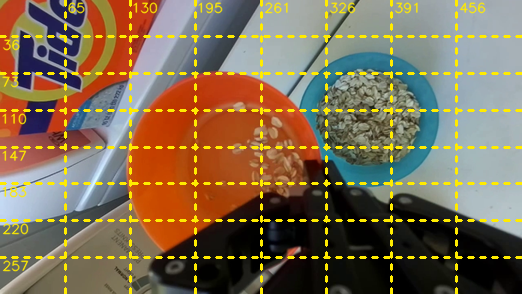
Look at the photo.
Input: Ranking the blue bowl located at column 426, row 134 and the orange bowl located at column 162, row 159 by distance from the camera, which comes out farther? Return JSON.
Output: {"value": "blue bowl"}
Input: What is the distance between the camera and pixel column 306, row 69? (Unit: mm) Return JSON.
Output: {"value_mm": 325}
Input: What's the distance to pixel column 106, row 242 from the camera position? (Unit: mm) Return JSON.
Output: {"value_mm": 334}
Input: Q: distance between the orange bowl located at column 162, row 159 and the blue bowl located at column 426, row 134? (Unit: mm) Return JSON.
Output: {"value_mm": 222}
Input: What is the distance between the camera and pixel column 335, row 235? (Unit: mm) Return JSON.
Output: {"value_mm": 92}
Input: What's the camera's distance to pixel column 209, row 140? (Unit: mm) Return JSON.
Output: {"value_mm": 203}
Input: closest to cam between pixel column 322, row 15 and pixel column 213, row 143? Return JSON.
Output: {"value": "pixel column 213, row 143"}
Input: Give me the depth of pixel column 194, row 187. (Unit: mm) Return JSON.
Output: {"value_mm": 207}
